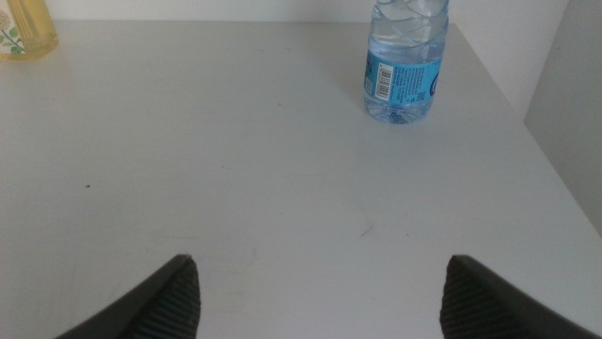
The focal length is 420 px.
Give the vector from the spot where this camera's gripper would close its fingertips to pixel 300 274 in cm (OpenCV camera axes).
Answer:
(-0.7, 3.5, 14.8)

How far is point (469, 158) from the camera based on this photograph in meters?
0.360

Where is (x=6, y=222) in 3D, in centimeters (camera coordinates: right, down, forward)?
(-20.6, 3.8, 29.8)

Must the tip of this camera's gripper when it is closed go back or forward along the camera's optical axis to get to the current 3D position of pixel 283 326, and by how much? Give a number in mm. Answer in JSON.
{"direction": "forward", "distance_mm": 121}

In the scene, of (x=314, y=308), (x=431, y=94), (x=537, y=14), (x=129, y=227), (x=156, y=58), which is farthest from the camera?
(x=537, y=14)

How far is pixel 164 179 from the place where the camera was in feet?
1.099

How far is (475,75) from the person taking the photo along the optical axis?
47.4 cm

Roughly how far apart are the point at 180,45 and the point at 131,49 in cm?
5.8

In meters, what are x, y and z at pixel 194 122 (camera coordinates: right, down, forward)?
(-0.099, -0.042, 0.397)

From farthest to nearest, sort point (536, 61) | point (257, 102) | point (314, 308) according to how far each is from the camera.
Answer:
point (536, 61) → point (257, 102) → point (314, 308)

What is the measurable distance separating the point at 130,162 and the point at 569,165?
1.730 ft

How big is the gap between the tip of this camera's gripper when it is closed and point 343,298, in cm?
14.4

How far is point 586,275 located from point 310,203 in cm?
18.2

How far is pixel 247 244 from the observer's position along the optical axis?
0.936 ft

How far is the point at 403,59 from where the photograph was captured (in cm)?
35.6

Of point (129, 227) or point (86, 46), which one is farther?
point (86, 46)

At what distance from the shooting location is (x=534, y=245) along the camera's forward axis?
285 mm

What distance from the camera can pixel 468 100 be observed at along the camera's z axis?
1.423 feet

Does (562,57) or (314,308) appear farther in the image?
(562,57)

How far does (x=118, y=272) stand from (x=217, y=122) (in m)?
0.173

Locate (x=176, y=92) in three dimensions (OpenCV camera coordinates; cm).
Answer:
(-12.8, -7.8, 44.0)

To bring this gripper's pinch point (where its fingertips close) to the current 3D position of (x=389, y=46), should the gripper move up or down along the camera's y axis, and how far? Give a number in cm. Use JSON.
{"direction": "up", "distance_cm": 13.3}

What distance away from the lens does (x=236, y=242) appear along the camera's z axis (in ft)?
0.940

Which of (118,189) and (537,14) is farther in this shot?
(537,14)

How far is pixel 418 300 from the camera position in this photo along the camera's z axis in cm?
25.2

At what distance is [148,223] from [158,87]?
199 millimetres

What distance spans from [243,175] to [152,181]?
0.070 meters
